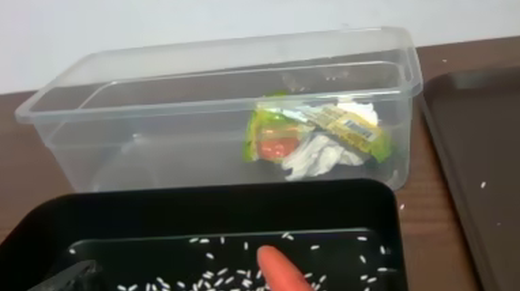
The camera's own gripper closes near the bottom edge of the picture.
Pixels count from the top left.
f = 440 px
lateral correction for the black tray near (127, 229): Left
